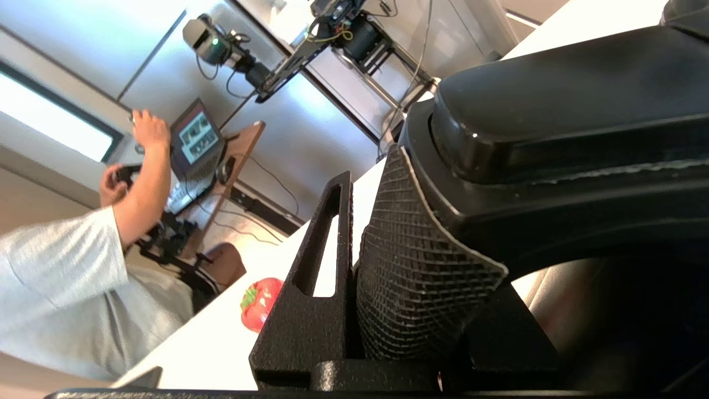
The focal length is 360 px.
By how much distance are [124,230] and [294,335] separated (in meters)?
0.873

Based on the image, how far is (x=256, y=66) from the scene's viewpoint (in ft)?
4.010

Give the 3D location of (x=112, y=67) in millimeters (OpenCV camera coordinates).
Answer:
(-936, -528, 1384)

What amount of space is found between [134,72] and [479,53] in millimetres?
1405

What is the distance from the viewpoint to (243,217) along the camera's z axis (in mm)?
1605

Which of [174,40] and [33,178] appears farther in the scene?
[33,178]

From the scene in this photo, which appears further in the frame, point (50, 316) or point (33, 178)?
point (33, 178)

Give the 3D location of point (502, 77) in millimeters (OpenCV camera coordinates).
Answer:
(25, -21, 60)

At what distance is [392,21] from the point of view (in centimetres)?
134.3

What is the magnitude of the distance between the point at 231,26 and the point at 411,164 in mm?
1525

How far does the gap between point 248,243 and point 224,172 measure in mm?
612

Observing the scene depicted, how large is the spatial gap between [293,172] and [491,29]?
105.6cm

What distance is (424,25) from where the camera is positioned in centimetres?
139.1

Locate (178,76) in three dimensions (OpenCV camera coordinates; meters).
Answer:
(-0.703, -0.510, 1.436)

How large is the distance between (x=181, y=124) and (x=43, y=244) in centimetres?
77.8

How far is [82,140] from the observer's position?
3.203 m

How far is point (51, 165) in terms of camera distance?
2660 mm

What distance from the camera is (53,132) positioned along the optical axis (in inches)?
118.60

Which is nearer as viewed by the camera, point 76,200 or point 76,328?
point 76,328

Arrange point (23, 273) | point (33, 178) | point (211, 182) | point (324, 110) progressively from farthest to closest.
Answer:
point (33, 178)
point (324, 110)
point (211, 182)
point (23, 273)

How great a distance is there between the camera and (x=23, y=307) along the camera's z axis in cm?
74.2

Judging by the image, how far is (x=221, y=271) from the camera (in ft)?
4.282

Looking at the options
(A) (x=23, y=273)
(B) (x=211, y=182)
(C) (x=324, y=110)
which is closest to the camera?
(A) (x=23, y=273)
